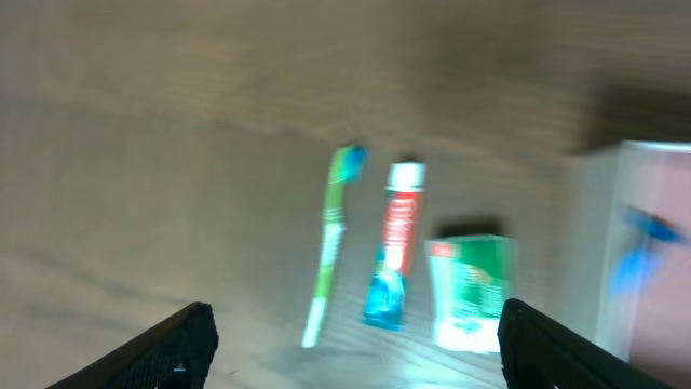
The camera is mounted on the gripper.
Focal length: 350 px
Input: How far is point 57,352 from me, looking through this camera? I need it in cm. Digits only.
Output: 40.0
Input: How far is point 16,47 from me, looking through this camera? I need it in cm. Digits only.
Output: 40.9
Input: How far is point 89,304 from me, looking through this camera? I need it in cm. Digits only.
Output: 38.9
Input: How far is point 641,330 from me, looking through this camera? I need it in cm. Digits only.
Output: 26.6
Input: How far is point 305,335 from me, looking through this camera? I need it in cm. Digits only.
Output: 33.0
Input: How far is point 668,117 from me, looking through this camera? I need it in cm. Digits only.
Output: 26.1
